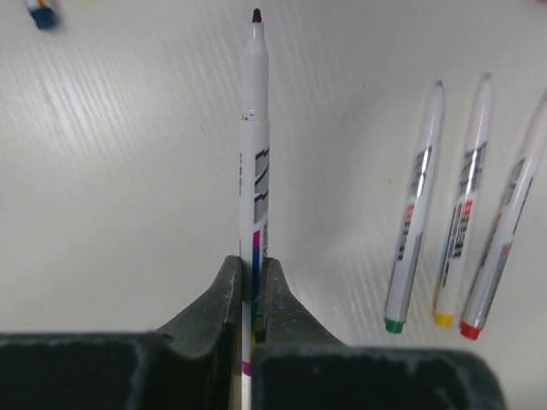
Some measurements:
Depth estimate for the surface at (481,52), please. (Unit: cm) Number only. 19.7
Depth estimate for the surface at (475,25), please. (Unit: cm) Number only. 19.6
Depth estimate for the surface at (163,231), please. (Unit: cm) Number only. 20.6
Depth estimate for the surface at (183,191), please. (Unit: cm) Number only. 20.4
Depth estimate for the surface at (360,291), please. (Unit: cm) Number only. 21.0
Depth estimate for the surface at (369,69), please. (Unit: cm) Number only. 19.8
